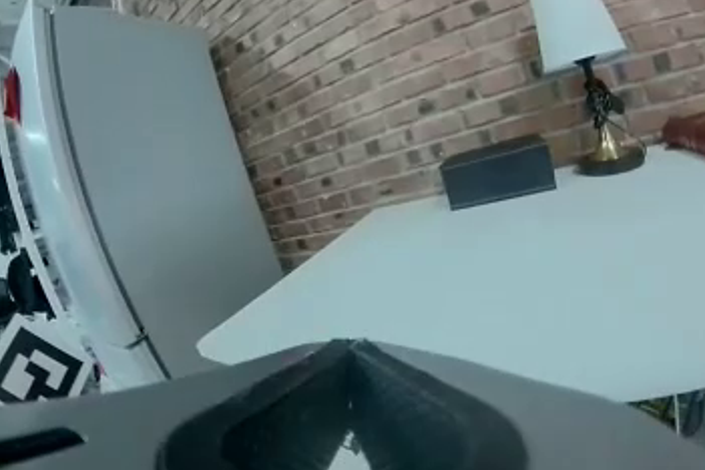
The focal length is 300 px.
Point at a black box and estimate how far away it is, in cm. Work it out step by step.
Location: (509, 169)
Endpoints: (444, 183), (551, 160)
Size in pixels = √((551 - 444)² + (183 - 160)²) = 109 px
True size ≈ 19.7 cm
Distance = focal length × true size / size in pixels = 300 × 19.7 / 109 = 54.2 cm
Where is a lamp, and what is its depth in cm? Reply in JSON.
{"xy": [579, 35], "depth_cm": 40.2}
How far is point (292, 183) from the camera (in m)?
0.974
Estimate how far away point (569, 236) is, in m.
0.320
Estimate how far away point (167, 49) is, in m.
0.769
